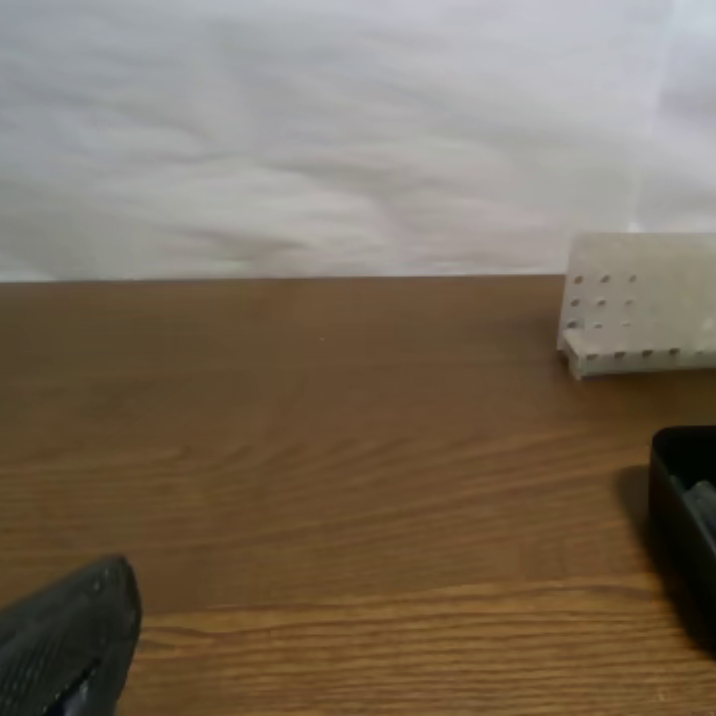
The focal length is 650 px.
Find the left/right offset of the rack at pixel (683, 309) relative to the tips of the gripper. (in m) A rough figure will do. 0.16 meters right.
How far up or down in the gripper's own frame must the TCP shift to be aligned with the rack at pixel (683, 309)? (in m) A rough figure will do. 0.10 meters down.
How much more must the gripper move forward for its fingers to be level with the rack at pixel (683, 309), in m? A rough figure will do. 0.38 meters.
